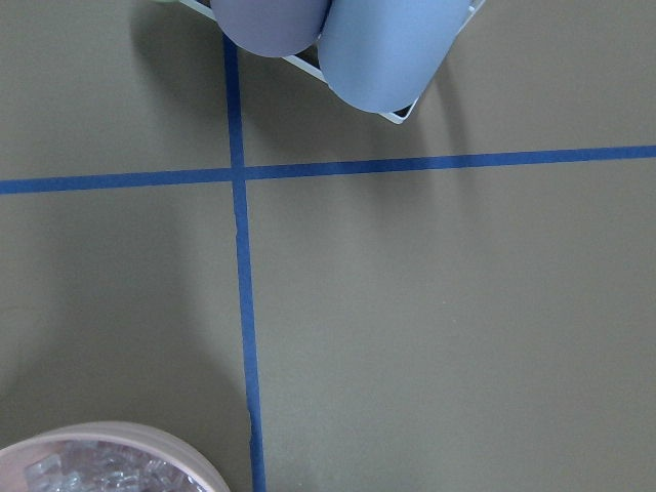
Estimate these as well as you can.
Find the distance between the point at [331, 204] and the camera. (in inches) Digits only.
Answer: 15
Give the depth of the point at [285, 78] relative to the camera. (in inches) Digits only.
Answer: 14
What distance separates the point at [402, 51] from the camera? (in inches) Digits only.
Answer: 10
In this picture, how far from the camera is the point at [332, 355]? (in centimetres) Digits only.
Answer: 37
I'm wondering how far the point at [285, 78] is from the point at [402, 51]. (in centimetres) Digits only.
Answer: 14
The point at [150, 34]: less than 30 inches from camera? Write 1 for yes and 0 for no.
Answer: 1
